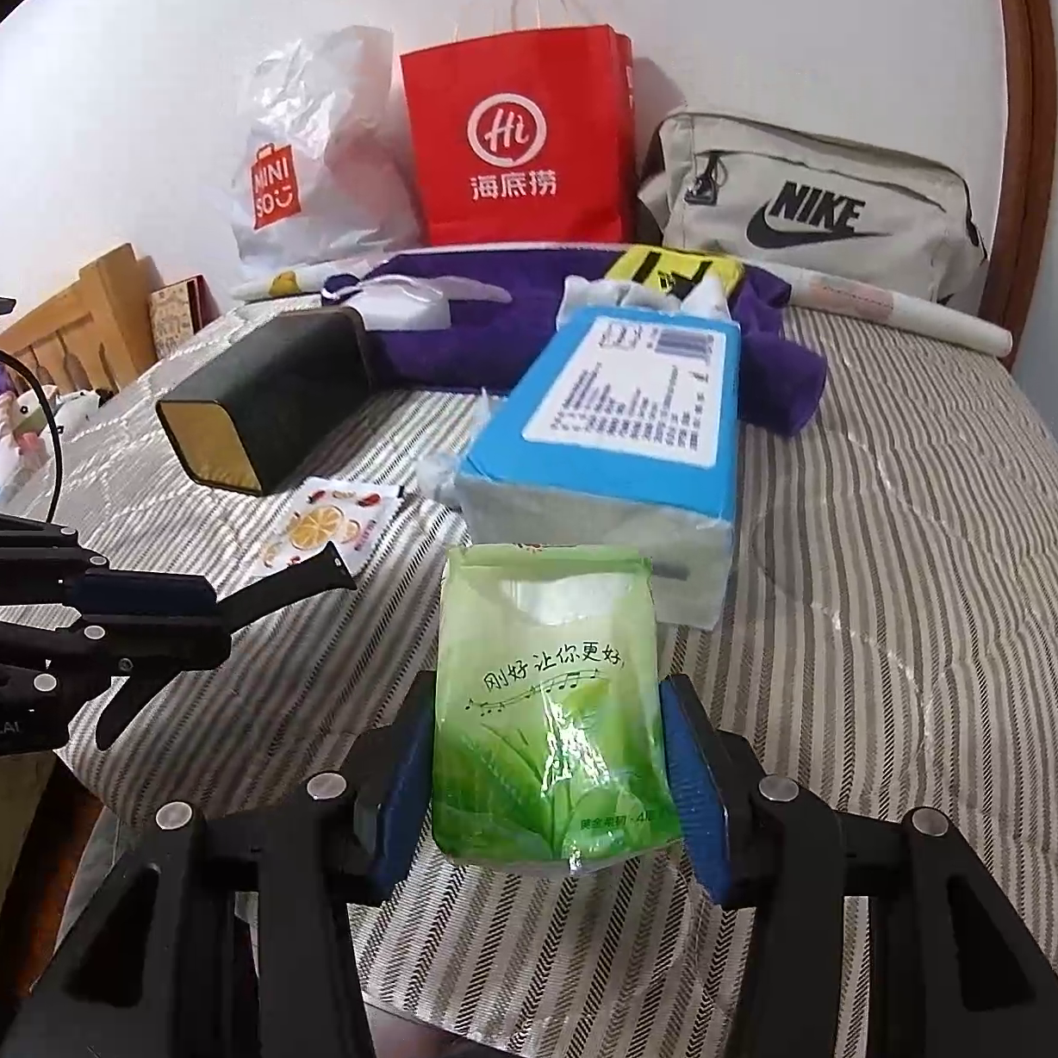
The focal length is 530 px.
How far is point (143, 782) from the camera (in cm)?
14.7
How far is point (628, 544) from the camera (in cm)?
16.2
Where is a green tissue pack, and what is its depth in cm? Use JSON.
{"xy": [549, 762], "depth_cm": 9.8}
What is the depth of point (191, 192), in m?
0.601
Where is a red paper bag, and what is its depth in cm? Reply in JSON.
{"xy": [520, 121], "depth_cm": 40.6}
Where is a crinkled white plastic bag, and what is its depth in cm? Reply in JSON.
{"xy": [319, 187], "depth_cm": 43.9}
